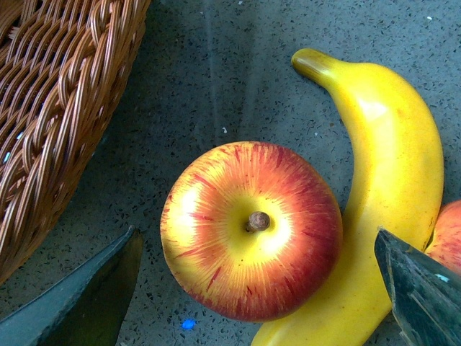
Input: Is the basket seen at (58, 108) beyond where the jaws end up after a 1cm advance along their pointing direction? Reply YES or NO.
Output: YES
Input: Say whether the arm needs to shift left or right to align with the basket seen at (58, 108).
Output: left
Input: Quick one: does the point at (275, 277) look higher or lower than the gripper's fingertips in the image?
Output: lower
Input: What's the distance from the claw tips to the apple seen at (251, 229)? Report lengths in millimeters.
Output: 4mm
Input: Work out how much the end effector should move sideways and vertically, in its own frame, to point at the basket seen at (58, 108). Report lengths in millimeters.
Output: left 70mm and up 39mm
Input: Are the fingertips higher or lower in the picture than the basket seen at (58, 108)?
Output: lower
